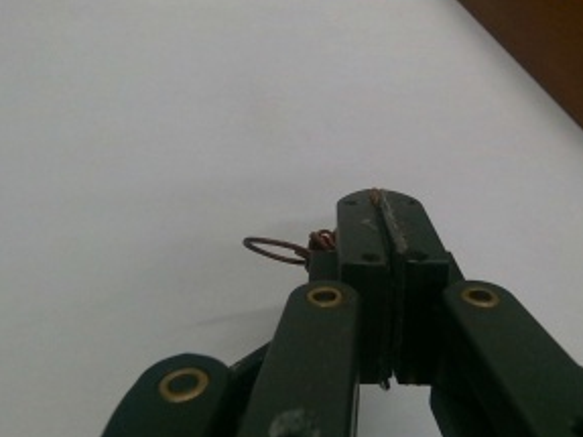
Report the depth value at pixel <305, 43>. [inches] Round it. ~10 inches
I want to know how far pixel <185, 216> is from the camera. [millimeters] ~174 millimeters
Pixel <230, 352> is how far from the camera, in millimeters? ~142 millimeters
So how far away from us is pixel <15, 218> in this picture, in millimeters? ~166 millimeters
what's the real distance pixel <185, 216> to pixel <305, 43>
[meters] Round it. ~0.14 meters
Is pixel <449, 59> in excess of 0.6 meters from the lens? no
